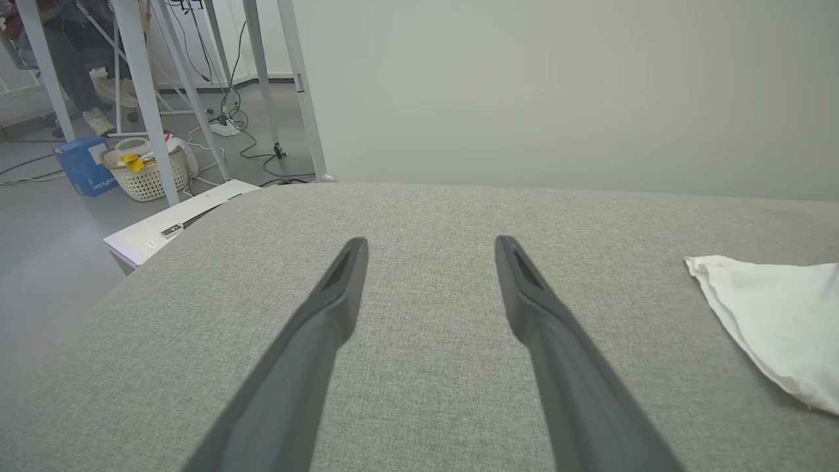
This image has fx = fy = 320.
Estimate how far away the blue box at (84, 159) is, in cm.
102.5
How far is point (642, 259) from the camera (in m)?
0.256
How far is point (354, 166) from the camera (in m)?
0.640
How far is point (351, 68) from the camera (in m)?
0.535
